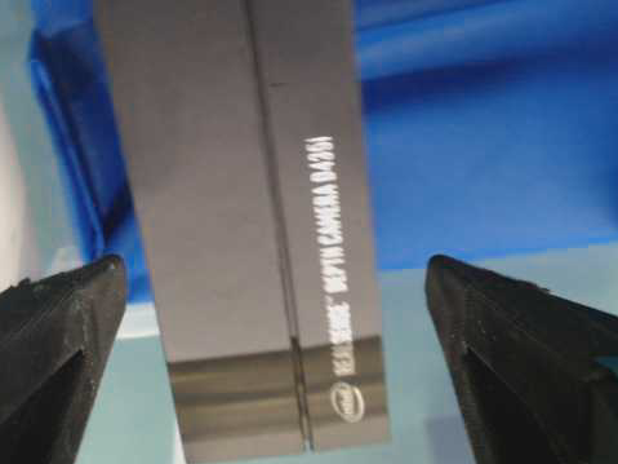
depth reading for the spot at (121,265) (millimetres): 161
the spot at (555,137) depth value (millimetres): 286
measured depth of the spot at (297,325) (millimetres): 199
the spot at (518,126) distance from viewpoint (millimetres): 284
